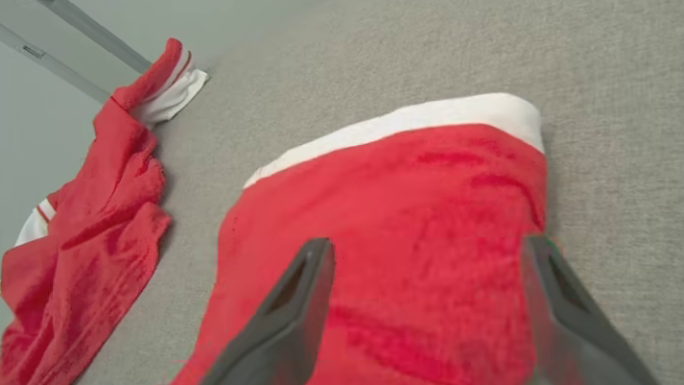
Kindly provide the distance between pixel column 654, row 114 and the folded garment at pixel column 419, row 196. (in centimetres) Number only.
9.1
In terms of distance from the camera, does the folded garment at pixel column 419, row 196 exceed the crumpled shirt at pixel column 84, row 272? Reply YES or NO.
NO
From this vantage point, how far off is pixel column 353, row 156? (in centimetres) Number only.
19.8
